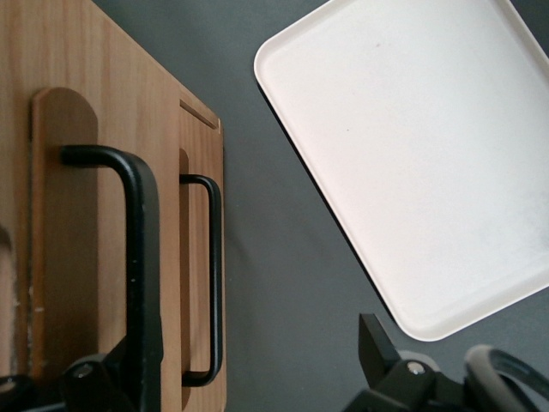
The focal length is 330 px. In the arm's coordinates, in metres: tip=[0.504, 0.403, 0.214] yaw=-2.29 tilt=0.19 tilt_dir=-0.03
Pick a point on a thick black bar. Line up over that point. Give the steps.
Thick black bar: pixel (141, 257)
Where the gripper would land: (296, 255)
Offset right in the picture ≈ -0.033 m
Offset up in the picture ≈ 0.036 m
Picture right, in the arm's axes = (cos(yaw), sin(yaw)) = (cos(-2.29), sin(-2.29)) = (-0.659, -0.752)
Picture up, in the arm's axes = (-sin(yaw), cos(yaw)) = (0.752, -0.659)
Move = offset right · picture right + offset up · picture up = -0.033 · (-0.659, -0.752) + 0.036 · (0.752, -0.659) = (0.049, 0.001) m
Goal = tip + move = (0.504, 0.403) + (0.049, 0.001) = (0.553, 0.404) m
Length of the move = √(0.049² + 0.001²) = 0.049 m
Lined up to begin with (within 0.02 m)? 0.049 ≥ 0.02, so no
